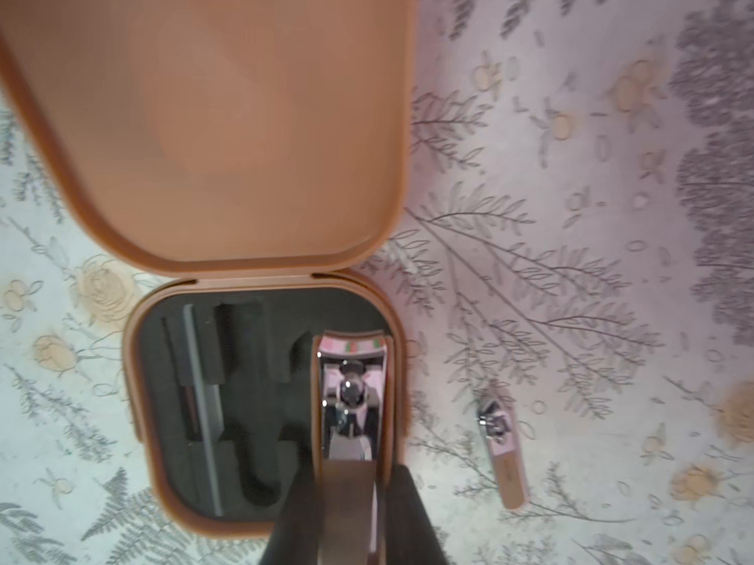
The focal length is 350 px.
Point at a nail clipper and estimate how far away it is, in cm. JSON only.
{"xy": [350, 407], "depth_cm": 8.5}
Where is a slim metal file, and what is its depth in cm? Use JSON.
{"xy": [205, 407], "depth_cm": 14.1}
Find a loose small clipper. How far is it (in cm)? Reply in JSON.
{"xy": [502, 450], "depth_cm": 14.7}
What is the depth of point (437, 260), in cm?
14.0
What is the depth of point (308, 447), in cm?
14.9
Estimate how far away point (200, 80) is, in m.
0.097
